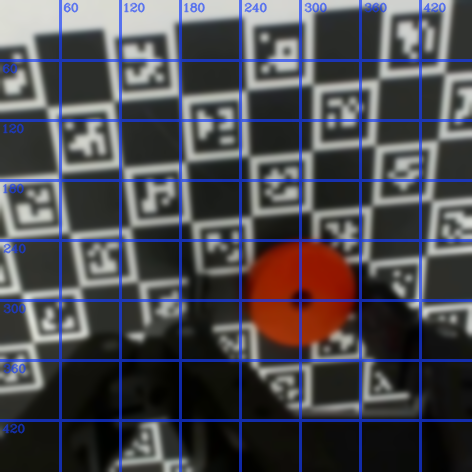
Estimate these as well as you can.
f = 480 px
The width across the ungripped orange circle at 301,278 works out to 3.6 centimeters.
